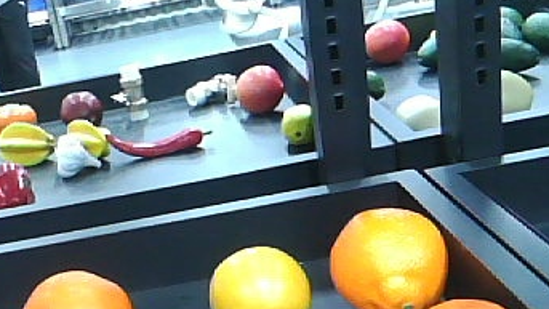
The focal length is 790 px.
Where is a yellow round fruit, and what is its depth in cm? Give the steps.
Position in the image: (260, 296)
Endpoints: (210, 297), (311, 297)
Apparent span = 311 - 210 = 101 px
True span ≈ 8.4 cm
Depth = focal length * true span / apparent span = 790 * 8.4 / 101 = 65.7 cm
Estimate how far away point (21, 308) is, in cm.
83.7
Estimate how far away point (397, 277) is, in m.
0.637
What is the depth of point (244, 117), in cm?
136.4
